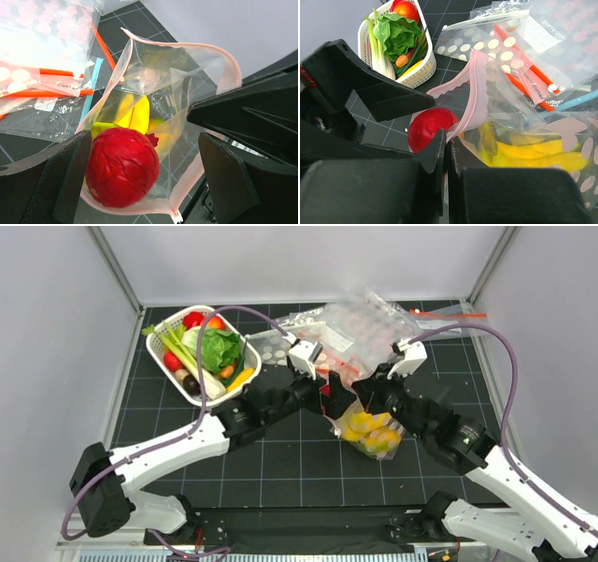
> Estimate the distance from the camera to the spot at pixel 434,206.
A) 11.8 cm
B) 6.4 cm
B
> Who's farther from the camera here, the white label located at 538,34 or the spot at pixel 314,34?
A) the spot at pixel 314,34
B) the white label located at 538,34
A
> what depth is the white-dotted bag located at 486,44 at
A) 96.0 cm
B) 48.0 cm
B
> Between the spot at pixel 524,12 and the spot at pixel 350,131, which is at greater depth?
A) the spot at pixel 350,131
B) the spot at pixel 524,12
B
